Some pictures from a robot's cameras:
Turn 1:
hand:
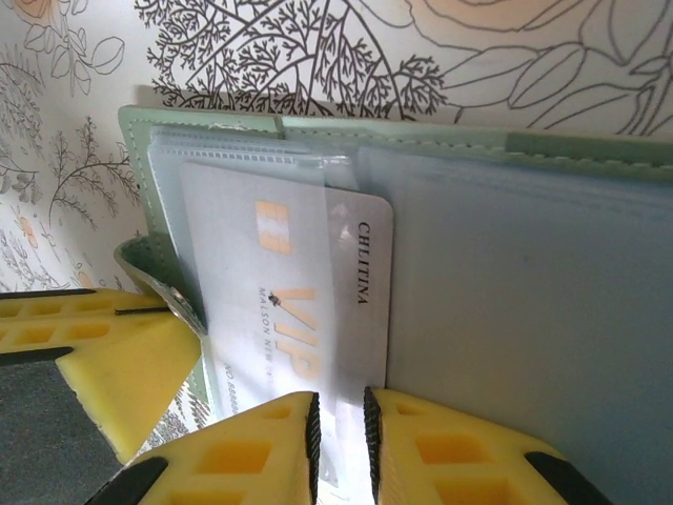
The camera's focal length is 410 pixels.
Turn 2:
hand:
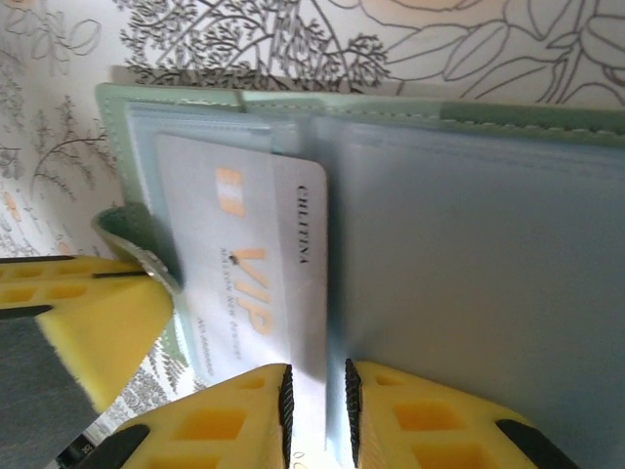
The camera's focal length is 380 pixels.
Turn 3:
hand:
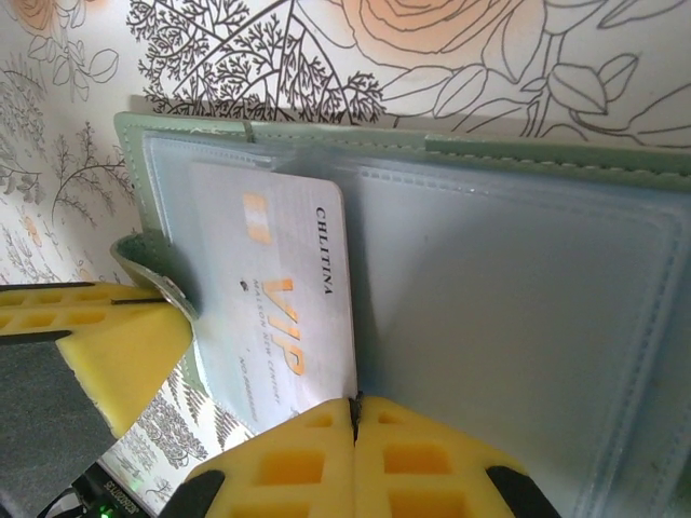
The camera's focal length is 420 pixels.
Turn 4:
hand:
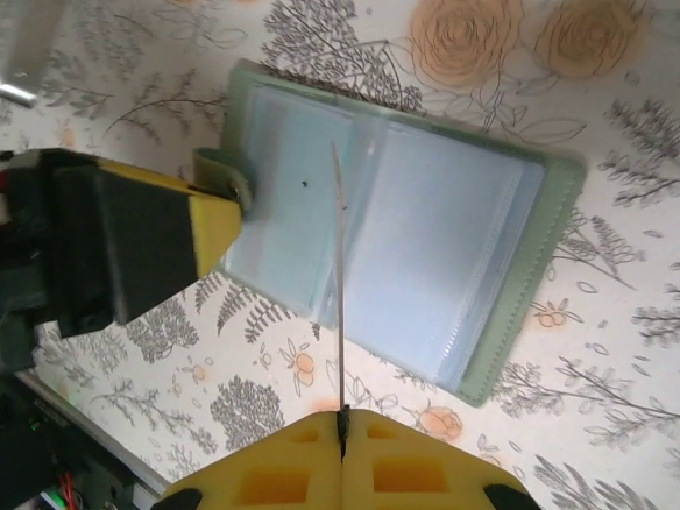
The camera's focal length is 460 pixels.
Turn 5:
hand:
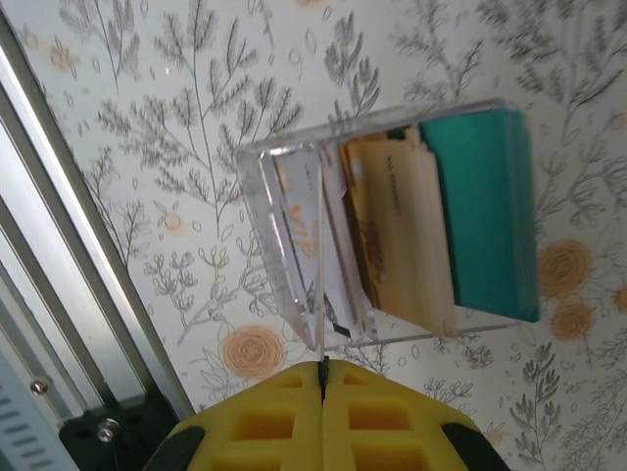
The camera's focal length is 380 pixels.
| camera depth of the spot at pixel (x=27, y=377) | 23.8 cm |
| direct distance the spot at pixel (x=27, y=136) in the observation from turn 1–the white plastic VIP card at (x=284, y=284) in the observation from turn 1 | 15.2 cm |
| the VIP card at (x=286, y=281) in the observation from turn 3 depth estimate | 10.3 cm |
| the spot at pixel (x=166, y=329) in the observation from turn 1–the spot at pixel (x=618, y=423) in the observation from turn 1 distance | 11.1 cm |
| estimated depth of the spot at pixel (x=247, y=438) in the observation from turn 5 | 7.0 cm |
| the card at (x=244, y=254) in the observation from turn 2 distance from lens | 10.5 cm |
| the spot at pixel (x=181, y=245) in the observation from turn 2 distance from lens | 12.0 cm |
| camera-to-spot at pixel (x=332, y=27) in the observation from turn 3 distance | 7.9 cm |
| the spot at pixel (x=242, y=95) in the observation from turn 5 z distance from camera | 19.7 cm |
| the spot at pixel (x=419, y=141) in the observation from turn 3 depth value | 7.5 cm |
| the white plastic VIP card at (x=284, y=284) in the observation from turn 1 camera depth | 9.4 cm |
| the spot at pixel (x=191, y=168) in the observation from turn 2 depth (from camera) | 10.3 cm |
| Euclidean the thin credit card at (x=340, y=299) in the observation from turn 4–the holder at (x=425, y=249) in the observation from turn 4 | 4.4 cm |
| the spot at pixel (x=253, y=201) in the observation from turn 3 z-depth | 10.0 cm |
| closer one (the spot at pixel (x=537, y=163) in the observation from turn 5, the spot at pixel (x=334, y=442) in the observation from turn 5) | the spot at pixel (x=334, y=442) in the observation from turn 5 |
